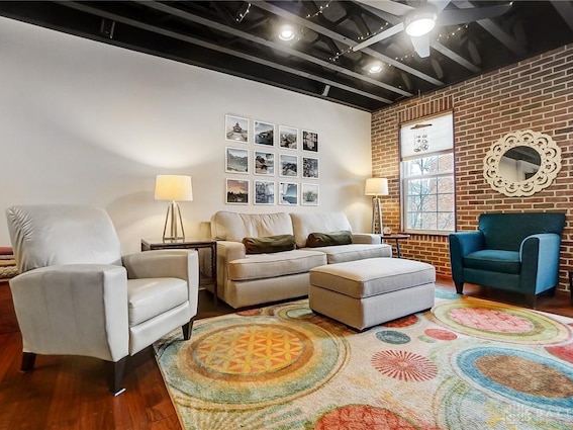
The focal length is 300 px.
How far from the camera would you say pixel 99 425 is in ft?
4.15

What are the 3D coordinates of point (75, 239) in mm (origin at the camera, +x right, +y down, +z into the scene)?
(-1373, 158, 1968)

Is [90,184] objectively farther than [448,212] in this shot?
No

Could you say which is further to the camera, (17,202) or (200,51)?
(200,51)

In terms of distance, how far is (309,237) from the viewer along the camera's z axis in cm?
369

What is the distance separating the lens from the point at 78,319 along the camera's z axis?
1485mm

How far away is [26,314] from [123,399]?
68cm

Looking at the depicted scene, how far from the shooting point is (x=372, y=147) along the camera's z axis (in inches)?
199

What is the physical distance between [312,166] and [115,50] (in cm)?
266

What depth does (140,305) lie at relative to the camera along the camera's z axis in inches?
63.7

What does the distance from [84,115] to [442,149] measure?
4257 mm

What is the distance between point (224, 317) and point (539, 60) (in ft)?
13.5

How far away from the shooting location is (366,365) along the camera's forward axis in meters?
1.70

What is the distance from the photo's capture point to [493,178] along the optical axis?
3.52 meters

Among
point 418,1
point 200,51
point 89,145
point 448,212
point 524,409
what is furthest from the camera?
point 448,212

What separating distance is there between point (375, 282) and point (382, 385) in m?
0.77

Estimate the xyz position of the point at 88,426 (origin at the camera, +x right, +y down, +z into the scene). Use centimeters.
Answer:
(-82, 88, 126)

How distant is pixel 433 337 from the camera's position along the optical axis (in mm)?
2070

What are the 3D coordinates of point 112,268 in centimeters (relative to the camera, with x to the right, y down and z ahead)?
(-87, 27, 151)

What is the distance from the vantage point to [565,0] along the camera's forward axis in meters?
2.50

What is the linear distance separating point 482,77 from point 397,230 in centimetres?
226

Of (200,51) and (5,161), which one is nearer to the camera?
(5,161)

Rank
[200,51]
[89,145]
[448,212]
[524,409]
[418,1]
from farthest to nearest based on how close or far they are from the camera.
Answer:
[448,212] > [200,51] > [89,145] > [418,1] > [524,409]
